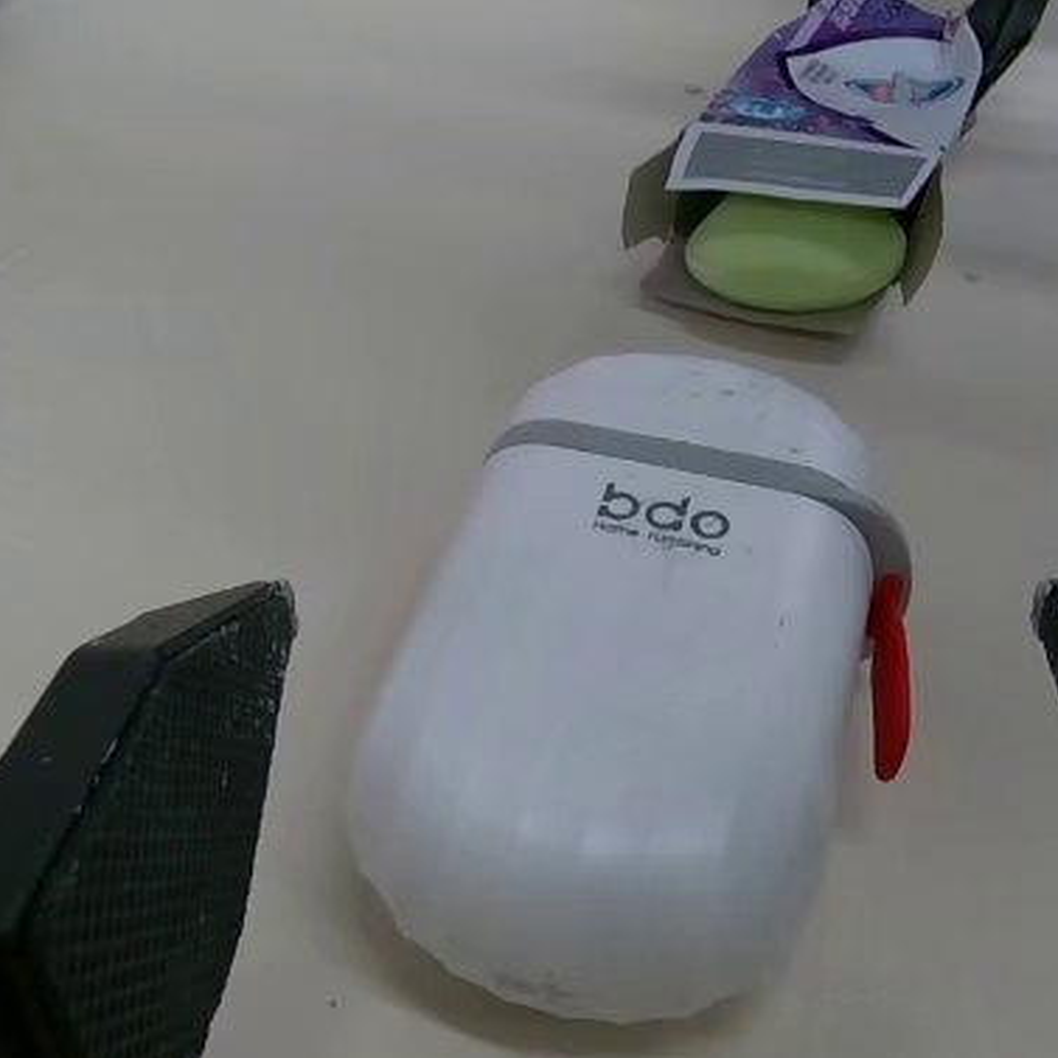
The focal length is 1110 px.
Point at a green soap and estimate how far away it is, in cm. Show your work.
Position in the image: (761, 251)
Edge pixels: (686, 244), (898, 267)
Size in pixels = sqrt((898 - 686)**2 + (267 - 244)**2) = 213 px
Actual size ~ 4.9 cm
Depth = focal length * actual size / size in pixels = 1110 * 4.9 / 213 = 25.5 cm
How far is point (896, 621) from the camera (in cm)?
16.5
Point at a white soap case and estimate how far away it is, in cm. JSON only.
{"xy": [601, 761], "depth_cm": 12.6}
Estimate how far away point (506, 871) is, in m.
0.120
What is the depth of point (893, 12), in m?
0.292
